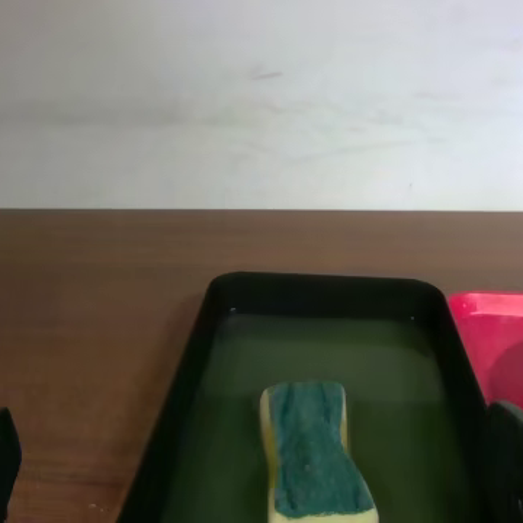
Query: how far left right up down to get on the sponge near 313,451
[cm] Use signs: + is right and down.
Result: (+3.3, +13.3)
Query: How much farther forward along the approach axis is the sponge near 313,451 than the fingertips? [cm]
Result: 11.5
